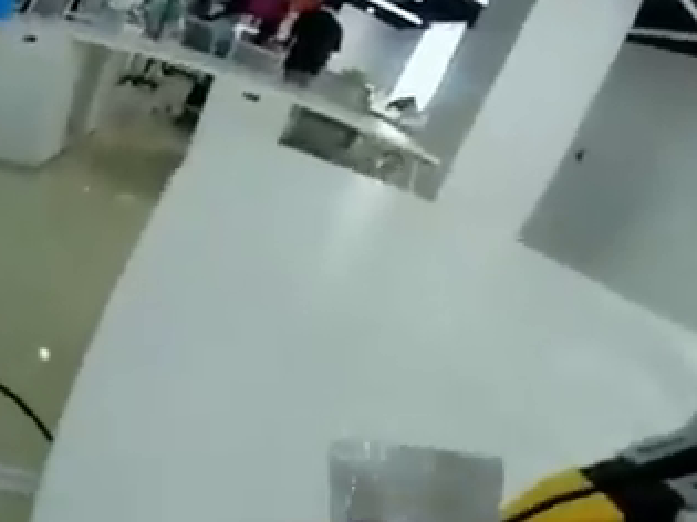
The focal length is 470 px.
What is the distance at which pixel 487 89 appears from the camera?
249.1 centimetres

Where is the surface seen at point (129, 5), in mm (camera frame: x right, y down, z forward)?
(-2083, -2565, 3728)

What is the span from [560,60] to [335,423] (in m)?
2.811

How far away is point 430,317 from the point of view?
48.0cm

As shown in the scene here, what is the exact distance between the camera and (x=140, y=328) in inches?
10.81

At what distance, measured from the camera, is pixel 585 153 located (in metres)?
3.197

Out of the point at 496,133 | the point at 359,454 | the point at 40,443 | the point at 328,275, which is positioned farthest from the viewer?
the point at 496,133

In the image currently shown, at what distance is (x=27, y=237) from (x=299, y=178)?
144.5 cm

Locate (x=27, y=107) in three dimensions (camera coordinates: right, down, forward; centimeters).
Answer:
(-160.5, -83.7, 188.5)

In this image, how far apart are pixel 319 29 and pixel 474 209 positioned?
2.068 m

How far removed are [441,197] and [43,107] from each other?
7.391 feet

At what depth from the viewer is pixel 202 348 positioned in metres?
0.285

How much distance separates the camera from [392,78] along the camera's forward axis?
5.025 m

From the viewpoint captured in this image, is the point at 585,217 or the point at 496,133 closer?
the point at 496,133

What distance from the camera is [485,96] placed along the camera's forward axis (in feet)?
8.177

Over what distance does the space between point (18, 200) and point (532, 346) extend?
85.79 inches

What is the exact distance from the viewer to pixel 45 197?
6.216 ft

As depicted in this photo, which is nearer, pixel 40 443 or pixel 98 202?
pixel 40 443

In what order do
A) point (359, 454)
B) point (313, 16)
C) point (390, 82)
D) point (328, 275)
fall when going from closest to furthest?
point (359, 454) → point (328, 275) → point (313, 16) → point (390, 82)

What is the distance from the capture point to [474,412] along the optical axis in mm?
351

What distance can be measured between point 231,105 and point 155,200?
2.283ft

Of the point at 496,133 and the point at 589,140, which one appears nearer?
the point at 496,133

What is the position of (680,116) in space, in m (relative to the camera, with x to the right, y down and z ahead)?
(2.201, -1.041, 2.456)
